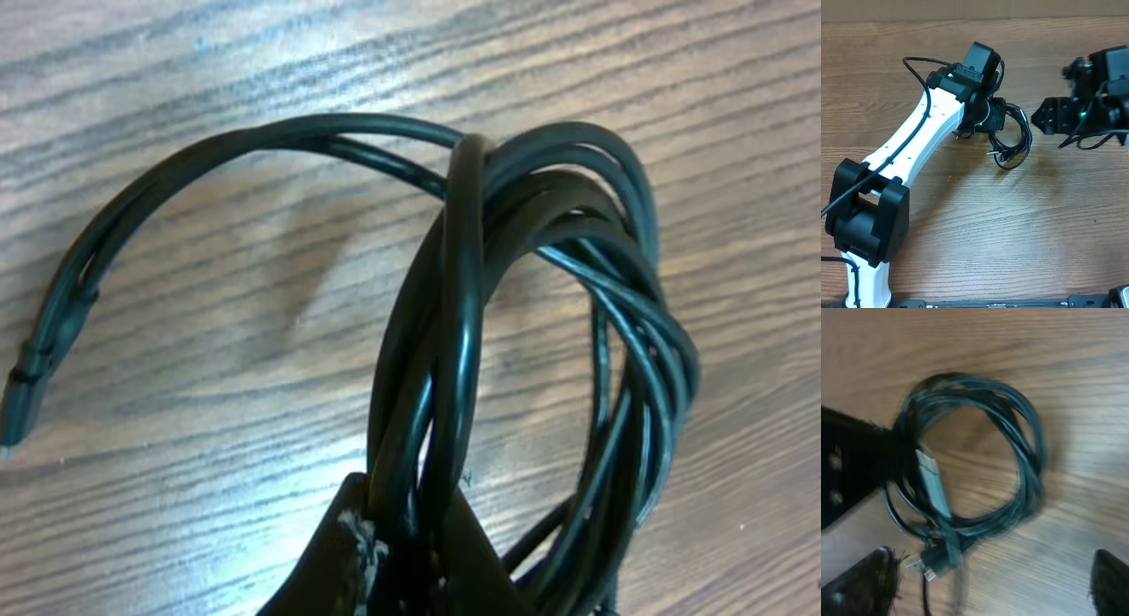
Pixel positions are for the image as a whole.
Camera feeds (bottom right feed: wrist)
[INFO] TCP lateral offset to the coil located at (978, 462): Left by 2.5 centimetres.
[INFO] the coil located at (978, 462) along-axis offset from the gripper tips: 19.8 centimetres.
